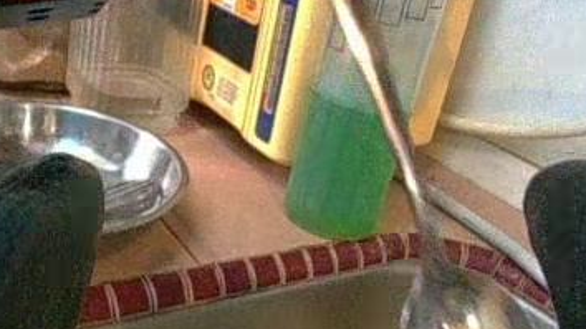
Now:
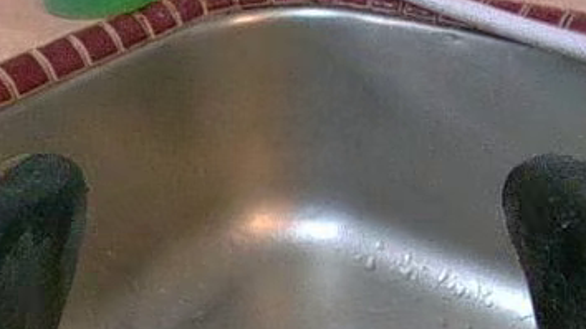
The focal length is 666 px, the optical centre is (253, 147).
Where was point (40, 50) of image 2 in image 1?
[280, 255]
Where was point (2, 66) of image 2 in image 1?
[251, 261]
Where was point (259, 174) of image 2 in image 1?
out of view
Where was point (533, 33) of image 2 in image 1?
out of view
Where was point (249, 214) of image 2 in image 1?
out of view
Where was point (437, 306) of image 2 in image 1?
out of view
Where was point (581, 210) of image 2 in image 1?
on the gripper
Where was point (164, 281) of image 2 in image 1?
out of view
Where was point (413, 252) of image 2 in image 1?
out of view
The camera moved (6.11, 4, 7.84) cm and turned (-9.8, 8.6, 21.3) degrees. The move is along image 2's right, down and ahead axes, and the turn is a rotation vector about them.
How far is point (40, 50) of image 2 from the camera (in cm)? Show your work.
Match in image 1: (280, 255)
Lens distortion: small
Corrected for the turn = (280, 255) rotated by (9.8, -8.6, -21.3) degrees = (198, 144)
Shift in x = 198 - 40 = 158 px
Pixels from centre = 198 - 253 = -55 px
Depth = (focal length · move right - pixels from centre · move ahead) / shift = (666 · 6.11 - (-55) · 7.84) / 158 = (4069.26 - (-431.2)) / 158 = 4500.46 / 158 = 28.5 cm
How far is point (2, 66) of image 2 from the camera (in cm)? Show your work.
Match in image 1: (251, 261)
Lens distortion: small
Corrected for the turn = (251, 261) rotated by (9.8, -8.6, -21.3) degrees = (174, 160)
Shift in x = 174 - 2 = 172 px
Pixels from centre = 174 - 253 = -79 px
Depth = (focal length · move right - pixels from centre · move ahead) / shift = (666 · 6.11 - (-79) · 7.84) / 172 = (4069.26 - (-619.36)) / 172 = 4688.62 / 172 = 27.3 cm
